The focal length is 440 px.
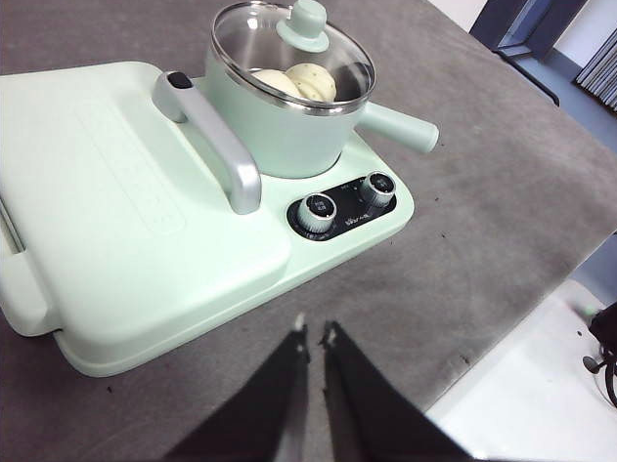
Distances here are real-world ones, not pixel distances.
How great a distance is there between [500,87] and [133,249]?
0.780 metres

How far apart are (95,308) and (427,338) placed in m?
0.301

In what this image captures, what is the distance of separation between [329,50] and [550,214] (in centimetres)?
42.9

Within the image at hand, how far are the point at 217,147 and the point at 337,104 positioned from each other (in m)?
0.109

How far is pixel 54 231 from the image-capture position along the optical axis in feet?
0.962

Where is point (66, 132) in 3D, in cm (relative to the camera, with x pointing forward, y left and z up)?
(34.3, 18.4, 7.5)

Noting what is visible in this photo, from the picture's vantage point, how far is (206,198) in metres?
0.343

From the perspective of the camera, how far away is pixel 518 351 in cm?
45.9

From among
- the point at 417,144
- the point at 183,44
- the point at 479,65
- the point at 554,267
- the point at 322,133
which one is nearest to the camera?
the point at 322,133

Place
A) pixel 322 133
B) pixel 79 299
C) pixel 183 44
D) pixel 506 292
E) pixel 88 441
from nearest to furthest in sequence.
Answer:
pixel 79 299 < pixel 88 441 < pixel 322 133 < pixel 506 292 < pixel 183 44

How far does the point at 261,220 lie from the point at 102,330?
0.135 meters

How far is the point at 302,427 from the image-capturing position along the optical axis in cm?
11.7

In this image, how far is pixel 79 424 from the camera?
0.304 meters

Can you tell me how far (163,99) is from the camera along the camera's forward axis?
373mm

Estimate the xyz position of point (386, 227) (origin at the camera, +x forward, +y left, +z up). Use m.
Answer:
(0.433, -0.077, 0.004)

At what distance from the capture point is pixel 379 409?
0.078 metres

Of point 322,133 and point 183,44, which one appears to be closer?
point 322,133

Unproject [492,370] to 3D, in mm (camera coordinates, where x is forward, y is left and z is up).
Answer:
(434, -180, -137)

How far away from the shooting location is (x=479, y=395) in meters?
0.413

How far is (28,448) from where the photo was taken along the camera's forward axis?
28.7 centimetres

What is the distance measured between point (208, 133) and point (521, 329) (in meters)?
0.383

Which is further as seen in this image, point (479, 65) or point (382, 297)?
point (479, 65)
